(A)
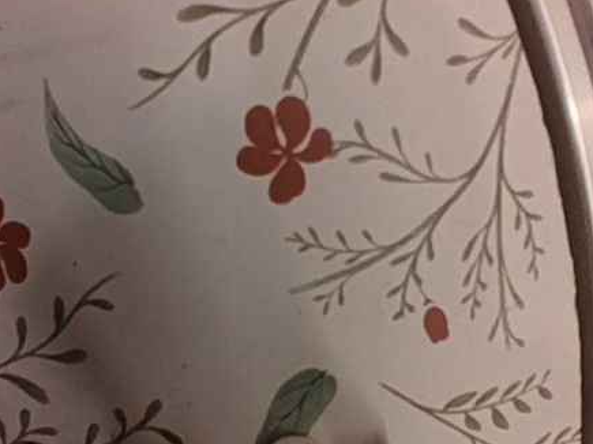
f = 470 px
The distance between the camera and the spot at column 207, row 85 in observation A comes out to 0.084 m.
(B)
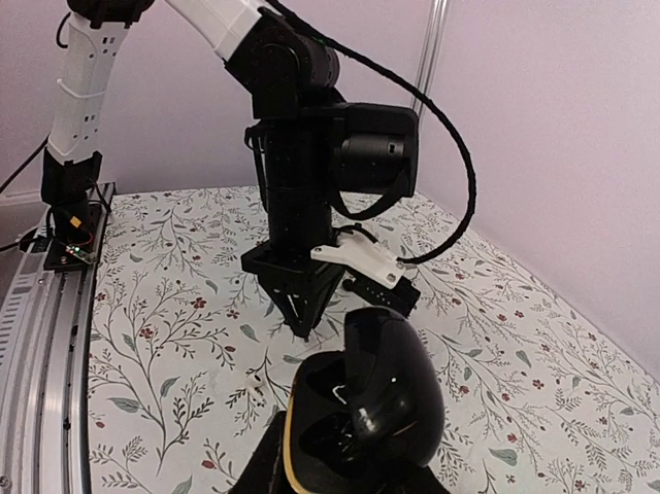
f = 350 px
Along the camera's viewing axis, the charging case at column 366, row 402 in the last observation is 0.065 m out.
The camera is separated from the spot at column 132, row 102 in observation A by 0.083 m.
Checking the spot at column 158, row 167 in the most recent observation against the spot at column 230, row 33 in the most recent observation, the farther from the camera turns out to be the spot at column 158, row 167 in the most recent observation.
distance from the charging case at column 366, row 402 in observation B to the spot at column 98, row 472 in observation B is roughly 0.277 m
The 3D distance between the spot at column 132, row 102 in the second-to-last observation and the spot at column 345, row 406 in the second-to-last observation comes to 0.077 m.
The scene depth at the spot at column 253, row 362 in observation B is 0.338 m.
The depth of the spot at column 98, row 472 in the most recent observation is 0.196 m.
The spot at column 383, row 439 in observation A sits 0.098 m from the camera.
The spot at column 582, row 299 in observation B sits 0.522 m from the camera.
